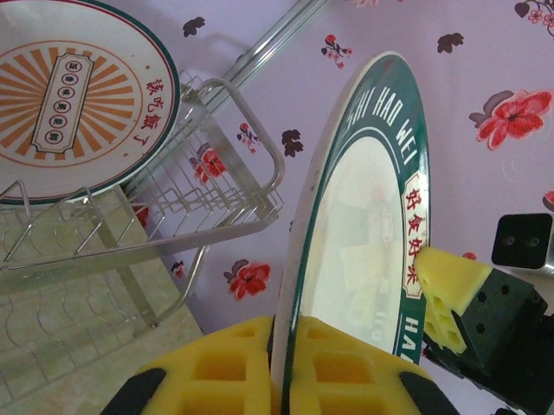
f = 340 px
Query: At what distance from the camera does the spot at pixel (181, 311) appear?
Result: Around 28.6in.
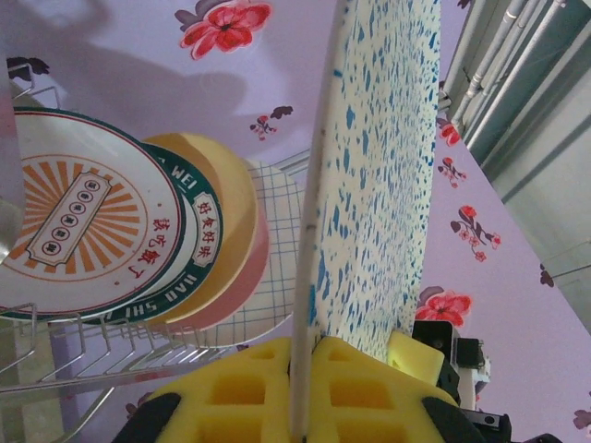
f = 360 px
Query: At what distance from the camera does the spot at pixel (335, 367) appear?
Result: Around 2.8in.
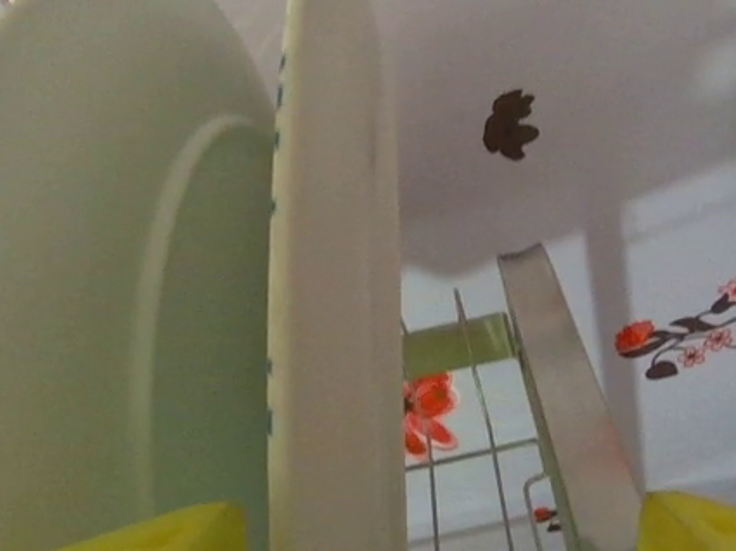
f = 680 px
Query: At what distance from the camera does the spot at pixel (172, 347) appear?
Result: Around 5.4in.
